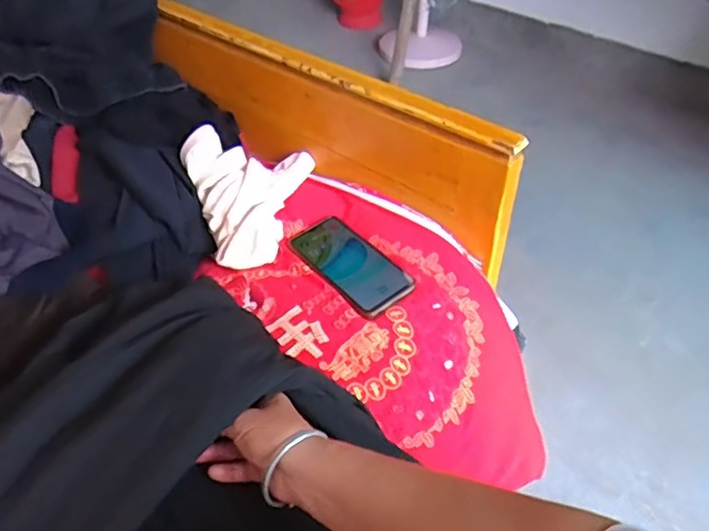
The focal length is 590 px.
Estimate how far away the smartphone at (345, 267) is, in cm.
70.7
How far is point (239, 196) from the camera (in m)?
0.721
